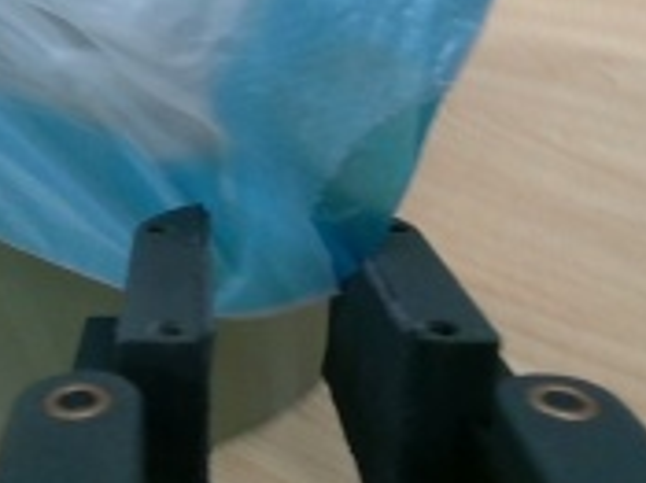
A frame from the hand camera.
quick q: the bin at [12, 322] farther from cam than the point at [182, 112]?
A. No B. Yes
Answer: B.
